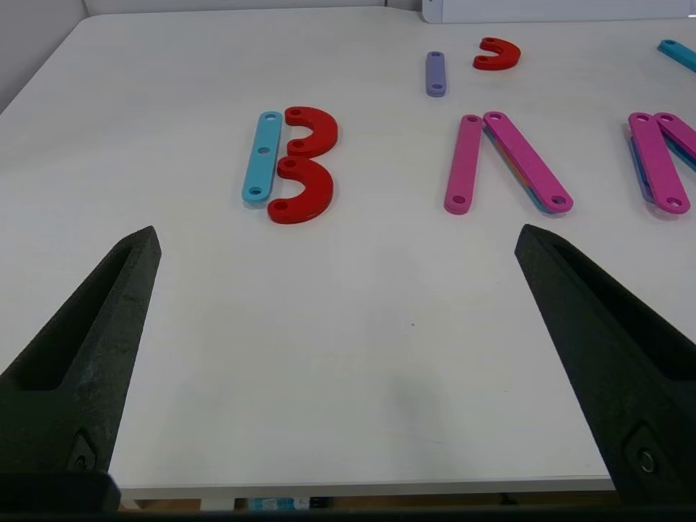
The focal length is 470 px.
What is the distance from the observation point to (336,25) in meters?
0.565

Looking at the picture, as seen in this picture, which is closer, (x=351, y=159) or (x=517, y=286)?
(x=517, y=286)

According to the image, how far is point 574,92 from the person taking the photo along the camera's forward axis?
457 millimetres

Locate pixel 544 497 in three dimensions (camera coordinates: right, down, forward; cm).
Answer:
(8.9, 10.8, 22.1)

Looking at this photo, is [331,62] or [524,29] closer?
[331,62]

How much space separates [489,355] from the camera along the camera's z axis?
0.261 m

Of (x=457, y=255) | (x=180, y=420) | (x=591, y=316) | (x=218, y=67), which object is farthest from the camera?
(x=218, y=67)

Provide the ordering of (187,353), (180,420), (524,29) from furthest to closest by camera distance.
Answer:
(524,29), (187,353), (180,420)

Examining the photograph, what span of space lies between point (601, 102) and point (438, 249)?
254 millimetres

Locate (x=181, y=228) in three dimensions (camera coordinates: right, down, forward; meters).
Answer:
(-0.117, -0.023, 0.320)

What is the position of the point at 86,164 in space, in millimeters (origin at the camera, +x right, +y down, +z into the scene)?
(-216, -80, 367)

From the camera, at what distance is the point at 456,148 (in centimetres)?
38.0

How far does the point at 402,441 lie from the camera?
22.7cm

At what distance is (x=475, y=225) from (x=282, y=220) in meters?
0.133

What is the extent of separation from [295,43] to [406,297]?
0.376 meters

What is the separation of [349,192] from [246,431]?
0.190m

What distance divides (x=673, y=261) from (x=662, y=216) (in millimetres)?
44

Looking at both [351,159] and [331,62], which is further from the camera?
[331,62]

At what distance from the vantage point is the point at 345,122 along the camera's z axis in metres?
0.414

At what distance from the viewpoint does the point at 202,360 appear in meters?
0.250

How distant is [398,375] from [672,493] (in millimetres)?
177

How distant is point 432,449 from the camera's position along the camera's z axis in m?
0.225

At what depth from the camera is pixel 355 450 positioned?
0.222 meters
